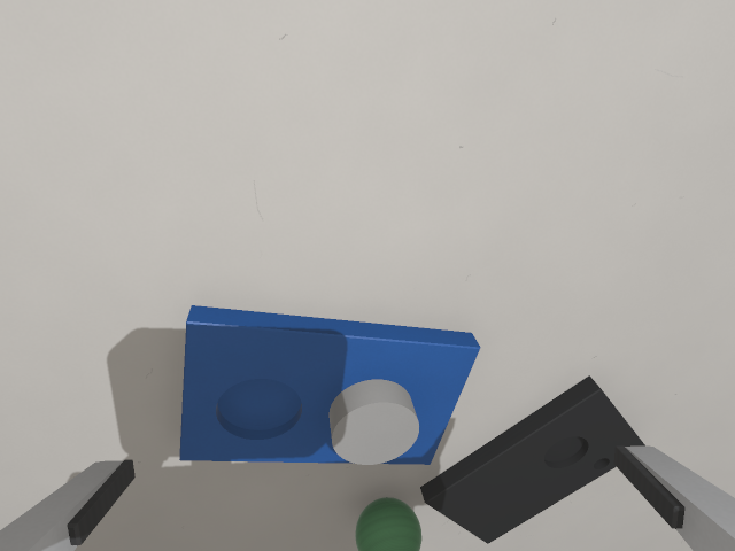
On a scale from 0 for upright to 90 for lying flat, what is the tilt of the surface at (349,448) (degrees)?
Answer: 90 degrees
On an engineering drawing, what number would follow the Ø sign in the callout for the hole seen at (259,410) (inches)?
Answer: 1.2 inches
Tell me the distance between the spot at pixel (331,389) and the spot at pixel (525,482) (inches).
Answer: 4.6 inches
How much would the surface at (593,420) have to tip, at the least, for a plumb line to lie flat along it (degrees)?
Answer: 90 degrees
